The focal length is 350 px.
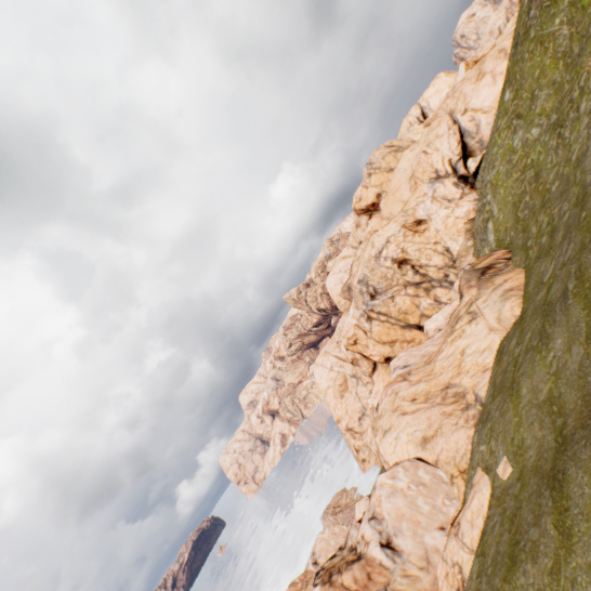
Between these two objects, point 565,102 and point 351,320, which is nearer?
point 565,102

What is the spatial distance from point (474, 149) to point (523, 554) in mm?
46864

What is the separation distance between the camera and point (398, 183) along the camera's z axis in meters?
57.0

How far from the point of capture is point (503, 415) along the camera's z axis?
17207mm

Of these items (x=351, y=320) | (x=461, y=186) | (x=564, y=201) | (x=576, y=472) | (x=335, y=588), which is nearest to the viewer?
(x=576, y=472)

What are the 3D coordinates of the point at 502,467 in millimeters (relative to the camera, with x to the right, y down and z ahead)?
(9480, 7790, 15546)

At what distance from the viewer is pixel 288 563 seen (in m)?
73.4

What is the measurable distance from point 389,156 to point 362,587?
6711 cm

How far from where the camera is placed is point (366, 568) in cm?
1744

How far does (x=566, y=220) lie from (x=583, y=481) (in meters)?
15.5

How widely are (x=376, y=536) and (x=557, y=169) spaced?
26.6 m

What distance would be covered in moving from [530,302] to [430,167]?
33.2 metres

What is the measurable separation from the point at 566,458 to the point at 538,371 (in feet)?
15.8

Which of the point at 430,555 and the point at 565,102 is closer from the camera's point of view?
the point at 430,555

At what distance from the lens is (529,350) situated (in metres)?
16.3

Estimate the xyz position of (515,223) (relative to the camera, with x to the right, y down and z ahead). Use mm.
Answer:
(18763, -6052, 29511)

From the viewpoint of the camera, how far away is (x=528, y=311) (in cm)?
1985

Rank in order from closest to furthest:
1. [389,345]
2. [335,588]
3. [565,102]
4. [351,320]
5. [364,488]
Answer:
[335,588], [565,102], [389,345], [351,320], [364,488]

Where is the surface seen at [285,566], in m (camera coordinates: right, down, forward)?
(-1.84, 59.10, 73.92)

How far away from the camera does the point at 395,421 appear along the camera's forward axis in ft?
86.0

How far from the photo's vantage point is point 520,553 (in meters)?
11.2

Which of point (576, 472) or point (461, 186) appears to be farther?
point (461, 186)

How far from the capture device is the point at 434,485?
20713 mm
